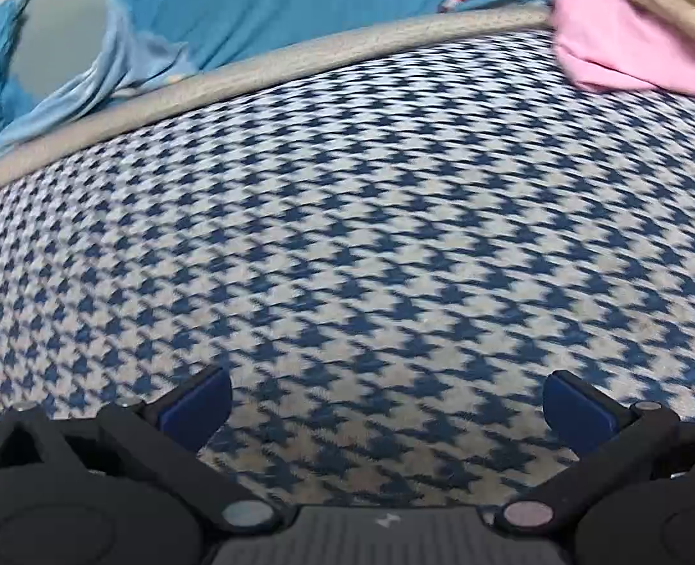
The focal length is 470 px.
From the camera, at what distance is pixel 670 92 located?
0.977 feet

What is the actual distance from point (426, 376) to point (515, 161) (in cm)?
15.5

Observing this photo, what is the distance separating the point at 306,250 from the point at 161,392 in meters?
0.116

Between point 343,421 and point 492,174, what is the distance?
17.4 centimetres

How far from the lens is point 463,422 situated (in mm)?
199

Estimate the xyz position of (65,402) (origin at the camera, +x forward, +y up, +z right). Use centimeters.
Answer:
(24.6, -7.3, -17.2)

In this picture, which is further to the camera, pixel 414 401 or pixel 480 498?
pixel 414 401

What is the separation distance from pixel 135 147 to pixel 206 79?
0.295 ft

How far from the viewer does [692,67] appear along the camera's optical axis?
277 mm

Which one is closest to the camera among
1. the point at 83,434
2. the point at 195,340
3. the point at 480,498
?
the point at 83,434

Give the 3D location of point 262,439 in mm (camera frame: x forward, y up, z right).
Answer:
(214, -74, -40)

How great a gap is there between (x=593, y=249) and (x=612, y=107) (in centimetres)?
14.4

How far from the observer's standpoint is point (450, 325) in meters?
0.230

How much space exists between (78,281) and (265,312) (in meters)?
0.151

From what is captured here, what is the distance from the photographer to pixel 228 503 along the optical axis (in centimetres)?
6.1

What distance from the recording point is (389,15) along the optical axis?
1.332ft

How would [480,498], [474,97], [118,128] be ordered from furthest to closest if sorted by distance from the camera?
1. [118,128]
2. [474,97]
3. [480,498]

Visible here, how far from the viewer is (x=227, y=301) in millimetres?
267

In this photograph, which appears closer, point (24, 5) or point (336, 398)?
point (336, 398)

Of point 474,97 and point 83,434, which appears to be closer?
point 83,434

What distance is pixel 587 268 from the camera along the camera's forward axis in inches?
9.04

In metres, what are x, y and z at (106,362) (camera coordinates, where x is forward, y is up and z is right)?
(0.258, -0.049, -0.146)

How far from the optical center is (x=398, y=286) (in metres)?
0.251
